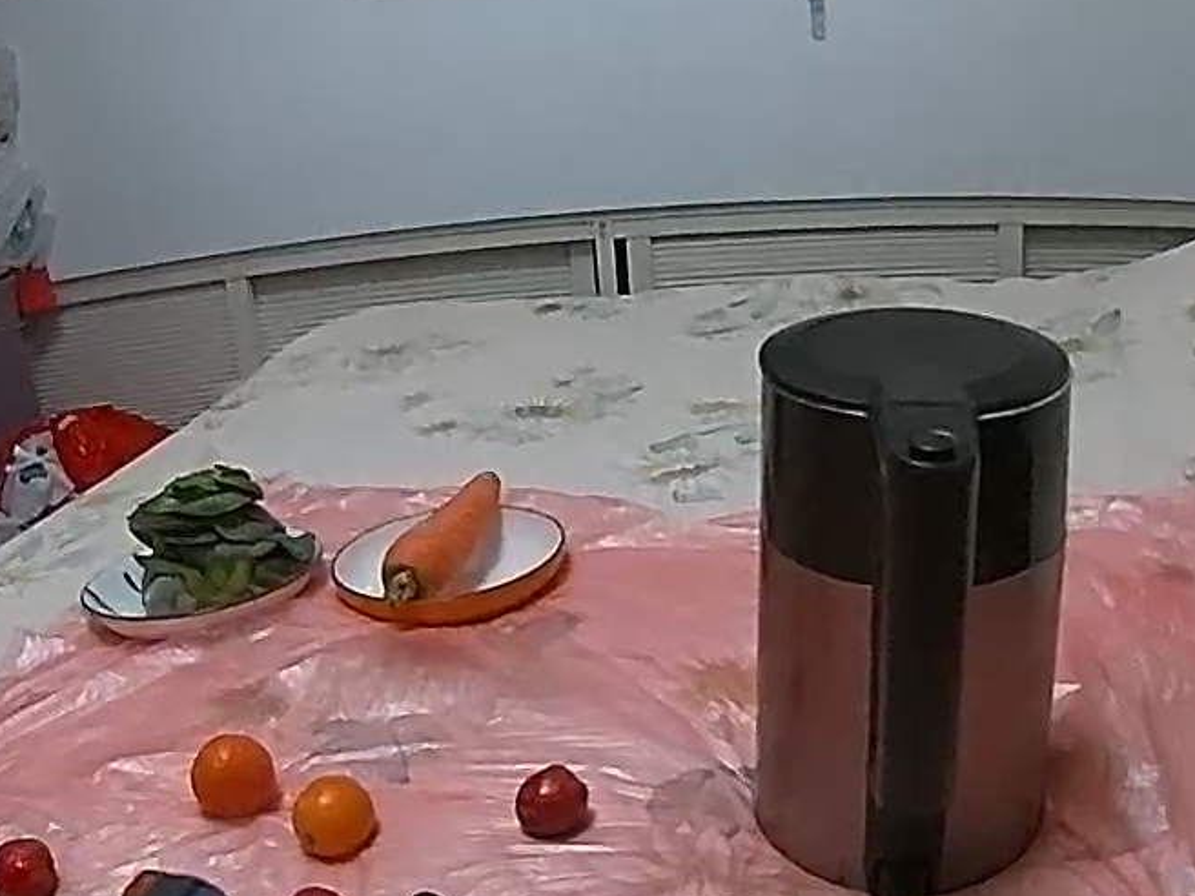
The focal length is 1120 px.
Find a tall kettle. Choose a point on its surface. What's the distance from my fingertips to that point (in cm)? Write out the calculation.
Where the fingertips would meet: at (729, 859), depth ≈ 12.9 cm
Tall kettle: at (915, 437), depth ≈ 36.0 cm
Forward = object depth - fingertip depth = 36.0 - 12.9 = 23.1 cm
Right of the fingertips ≈ 6.2 cm
Down from the fingertips ≈ -7.3 cm
Straight-line distance = √(forward² + right² + down²) = √(23.1² + 6.2² + (-7.3)²) = 25.0 cm
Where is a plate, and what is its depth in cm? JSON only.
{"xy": [531, 543], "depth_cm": 81.6}
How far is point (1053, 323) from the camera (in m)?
1.394
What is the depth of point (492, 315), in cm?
159.7
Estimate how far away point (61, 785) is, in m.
0.538
